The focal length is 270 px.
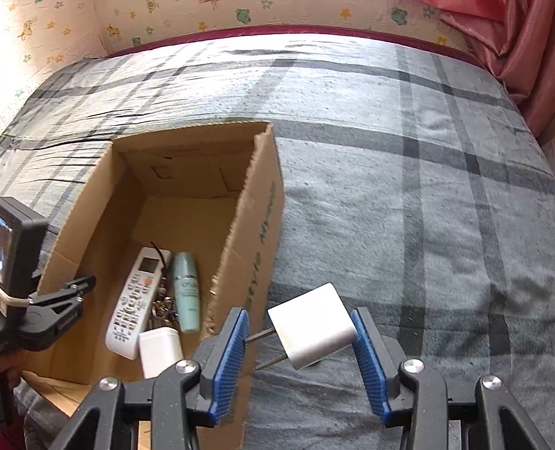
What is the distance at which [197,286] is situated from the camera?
0.274m

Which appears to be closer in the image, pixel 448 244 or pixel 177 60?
pixel 448 244

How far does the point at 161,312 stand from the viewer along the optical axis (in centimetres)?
26.6

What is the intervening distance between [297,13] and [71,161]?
1077 millimetres

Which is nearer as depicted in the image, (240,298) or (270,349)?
(240,298)

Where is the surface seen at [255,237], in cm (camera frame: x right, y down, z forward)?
(-1.8, 1.0, 22.4)

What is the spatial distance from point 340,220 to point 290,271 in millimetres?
91

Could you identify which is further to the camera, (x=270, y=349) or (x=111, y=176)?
(x=111, y=176)

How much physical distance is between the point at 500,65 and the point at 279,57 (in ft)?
2.987

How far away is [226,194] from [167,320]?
171 millimetres

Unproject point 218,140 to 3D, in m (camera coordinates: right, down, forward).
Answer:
(-0.063, -0.089, 0.274)

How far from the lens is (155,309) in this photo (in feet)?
0.881

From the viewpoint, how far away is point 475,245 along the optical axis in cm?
28.2

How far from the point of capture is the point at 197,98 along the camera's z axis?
56.7 cm

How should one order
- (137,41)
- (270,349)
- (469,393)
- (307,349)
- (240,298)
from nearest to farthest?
(469,393) → (307,349) → (240,298) → (270,349) → (137,41)

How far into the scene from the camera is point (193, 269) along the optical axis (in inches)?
11.13

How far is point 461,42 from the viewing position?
800 mm

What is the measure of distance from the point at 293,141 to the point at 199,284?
10.51 inches

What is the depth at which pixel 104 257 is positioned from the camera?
0.965 feet

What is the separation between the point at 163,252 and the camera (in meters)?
0.309

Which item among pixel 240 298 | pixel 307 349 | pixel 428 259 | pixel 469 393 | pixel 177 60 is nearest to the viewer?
pixel 469 393

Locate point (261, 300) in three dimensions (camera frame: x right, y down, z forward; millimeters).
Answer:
(-15, 70, 246)

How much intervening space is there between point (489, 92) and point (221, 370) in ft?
2.736
